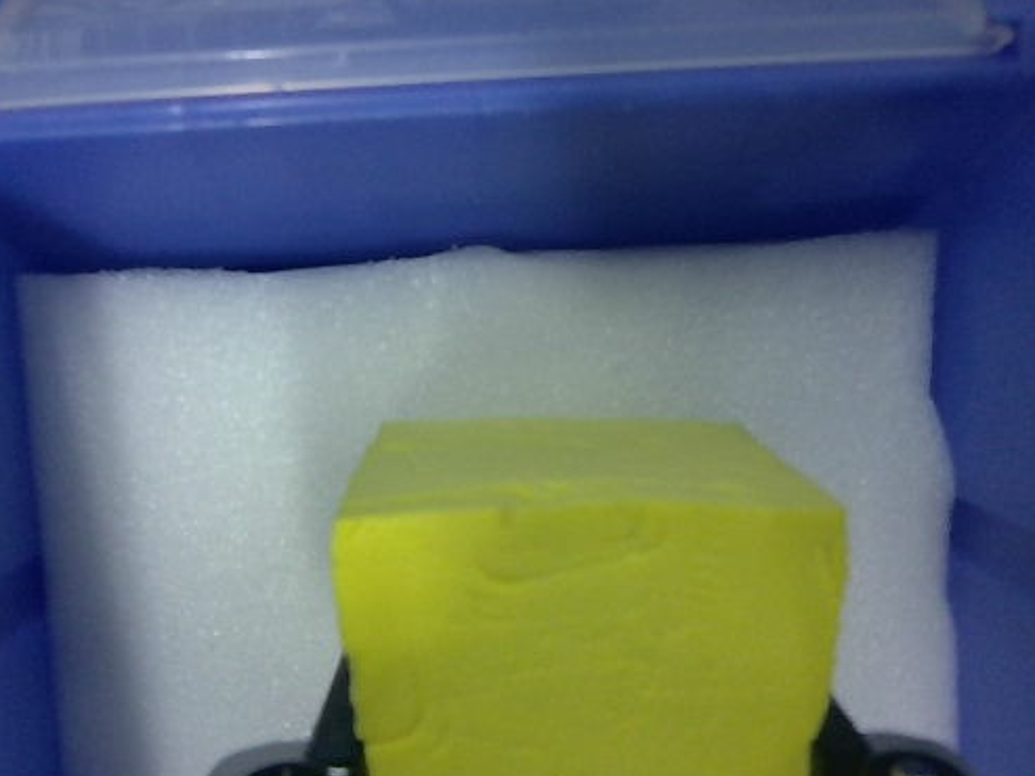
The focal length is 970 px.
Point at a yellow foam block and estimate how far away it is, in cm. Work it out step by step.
Position in the image: (588, 607)
Edge pixels: (343, 629), (836, 629)
Size in the image = 836 - 343 = 493 px
True size: about 6.3 cm
Depth = focal length * true size / size in the image = 970 * 6.3 / 493 = 12.4 cm
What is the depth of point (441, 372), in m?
0.180
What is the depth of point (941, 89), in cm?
14.5
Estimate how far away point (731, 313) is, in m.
0.180
